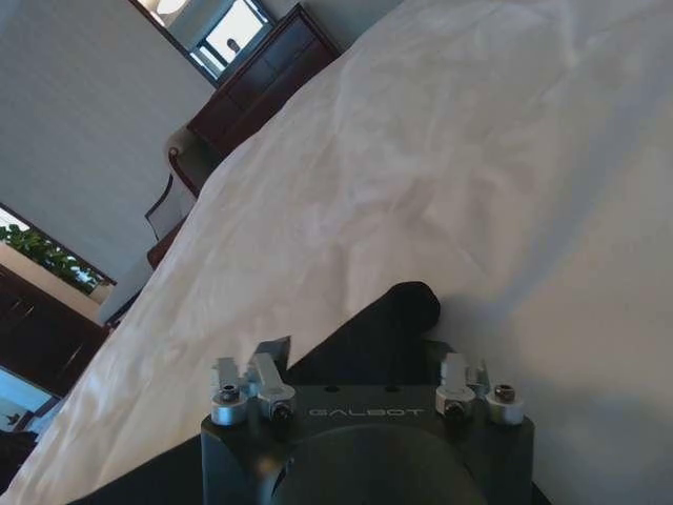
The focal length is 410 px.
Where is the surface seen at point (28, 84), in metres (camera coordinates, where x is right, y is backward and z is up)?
(-2.444, -3.289, 1.380)

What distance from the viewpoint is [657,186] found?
170 mm

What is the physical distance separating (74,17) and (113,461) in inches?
146.41

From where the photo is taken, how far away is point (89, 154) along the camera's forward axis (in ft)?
11.792

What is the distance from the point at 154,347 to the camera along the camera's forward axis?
21.24 inches

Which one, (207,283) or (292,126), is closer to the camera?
(207,283)

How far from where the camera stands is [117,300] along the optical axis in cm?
357.8

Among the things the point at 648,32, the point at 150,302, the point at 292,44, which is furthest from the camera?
the point at 292,44

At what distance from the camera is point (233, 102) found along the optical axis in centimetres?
290.5

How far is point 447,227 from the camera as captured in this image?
0.838 feet

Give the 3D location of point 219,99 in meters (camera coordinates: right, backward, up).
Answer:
(-0.796, -2.893, 1.104)

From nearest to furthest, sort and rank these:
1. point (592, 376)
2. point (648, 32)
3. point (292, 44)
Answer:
point (592, 376) → point (648, 32) → point (292, 44)

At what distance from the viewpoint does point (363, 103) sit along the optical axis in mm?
597

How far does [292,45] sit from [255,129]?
62.9 centimetres

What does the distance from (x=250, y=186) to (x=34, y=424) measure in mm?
4910

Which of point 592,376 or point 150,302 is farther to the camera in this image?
point 150,302

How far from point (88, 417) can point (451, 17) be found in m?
0.747

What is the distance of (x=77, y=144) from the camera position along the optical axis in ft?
11.640

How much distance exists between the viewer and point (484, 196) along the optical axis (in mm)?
246

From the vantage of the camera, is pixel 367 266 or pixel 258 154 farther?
pixel 258 154

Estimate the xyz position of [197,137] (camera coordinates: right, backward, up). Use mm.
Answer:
(-1011, -3076, 888)

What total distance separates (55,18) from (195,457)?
12.765ft

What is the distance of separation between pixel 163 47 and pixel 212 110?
74.6 cm
